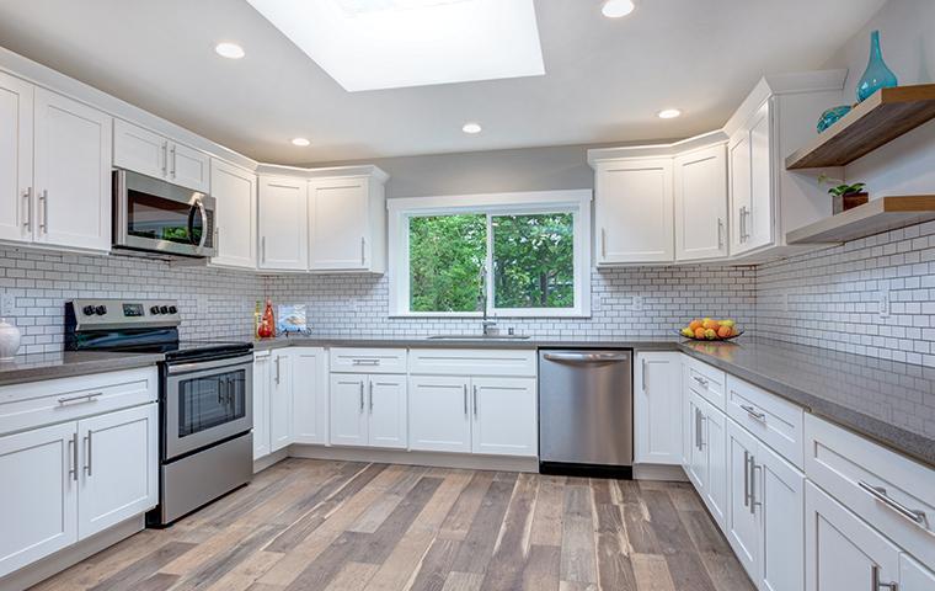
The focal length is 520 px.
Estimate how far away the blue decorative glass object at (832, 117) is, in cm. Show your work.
Opposite edges: (816, 129), (851, 105)
Physical size ≈ 18.4 cm
Apparent size = √((851 − 816)² + (129 − 105)²) = 42 px
Distance from the camera = focal length × physical size ÷ apparent size = 520 × 18.4 ÷ 42 = 227.8 cm
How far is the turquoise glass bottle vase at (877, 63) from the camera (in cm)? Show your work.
Opposite edges: (872, 30), (872, 94)
Physical size ≈ 24.3 cm
Apparent size = 94 − 30 = 64 px
Distance from the camera = focal length × physical size ÷ apparent size = 520 × 24.3 ÷ 64 = 197.4 cm
